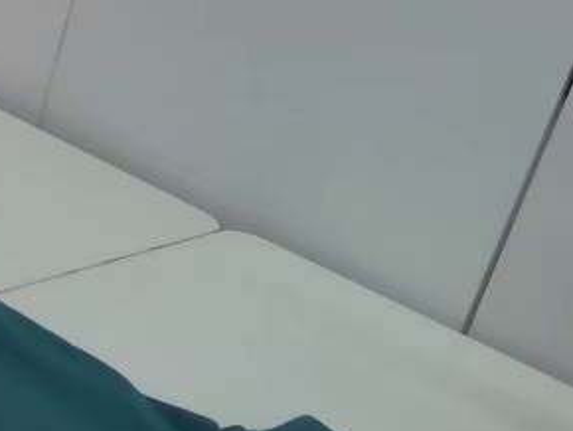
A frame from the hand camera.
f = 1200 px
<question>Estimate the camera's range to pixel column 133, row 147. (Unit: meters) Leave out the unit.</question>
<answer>0.929</answer>
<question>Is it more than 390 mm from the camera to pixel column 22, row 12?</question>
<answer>yes</answer>
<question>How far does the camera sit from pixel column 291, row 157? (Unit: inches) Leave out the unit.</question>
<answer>34.7</answer>
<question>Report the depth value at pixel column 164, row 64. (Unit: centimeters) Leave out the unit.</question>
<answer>91.0</answer>
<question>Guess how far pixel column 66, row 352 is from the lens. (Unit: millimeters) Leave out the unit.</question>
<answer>577</answer>
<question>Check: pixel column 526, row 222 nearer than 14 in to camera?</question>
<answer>no</answer>
